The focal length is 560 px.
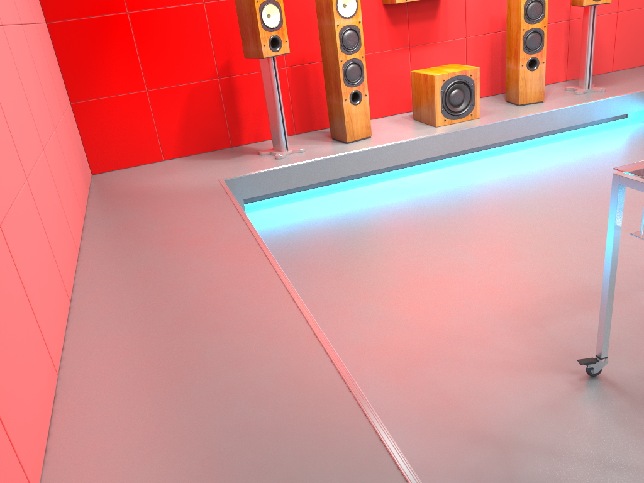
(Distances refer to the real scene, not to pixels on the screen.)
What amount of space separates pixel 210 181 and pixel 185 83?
92 centimetres

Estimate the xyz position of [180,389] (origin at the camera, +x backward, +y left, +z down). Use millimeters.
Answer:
(-1573, 400, 418)

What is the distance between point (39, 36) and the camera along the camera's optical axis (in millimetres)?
3074

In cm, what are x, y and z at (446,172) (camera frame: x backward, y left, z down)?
(-382, -85, -48)

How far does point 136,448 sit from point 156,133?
9.68 ft

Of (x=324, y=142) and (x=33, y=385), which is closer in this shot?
(x=33, y=385)

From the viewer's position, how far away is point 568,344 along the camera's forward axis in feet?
6.37

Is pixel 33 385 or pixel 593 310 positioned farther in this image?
pixel 593 310

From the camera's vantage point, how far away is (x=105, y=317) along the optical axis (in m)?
2.01

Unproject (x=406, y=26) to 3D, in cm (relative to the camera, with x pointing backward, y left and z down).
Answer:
(-426, -65, -164)

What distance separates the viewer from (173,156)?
13.2 ft

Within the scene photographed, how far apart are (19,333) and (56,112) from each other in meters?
1.95

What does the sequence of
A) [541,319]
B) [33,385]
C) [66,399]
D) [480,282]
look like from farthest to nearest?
[480,282] > [541,319] > [66,399] > [33,385]

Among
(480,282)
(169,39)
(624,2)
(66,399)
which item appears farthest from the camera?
(624,2)

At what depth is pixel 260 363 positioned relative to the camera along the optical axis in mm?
1641

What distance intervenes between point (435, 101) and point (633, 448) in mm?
2826

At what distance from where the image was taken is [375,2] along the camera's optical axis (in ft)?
13.5

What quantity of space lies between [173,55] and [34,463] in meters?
3.09

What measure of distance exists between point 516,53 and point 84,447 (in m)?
3.91

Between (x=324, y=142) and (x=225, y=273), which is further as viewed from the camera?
(x=324, y=142)

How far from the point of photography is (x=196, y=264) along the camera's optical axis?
7.64ft

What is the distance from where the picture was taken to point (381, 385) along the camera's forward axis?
1.87m

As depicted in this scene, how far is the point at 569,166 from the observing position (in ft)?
11.9
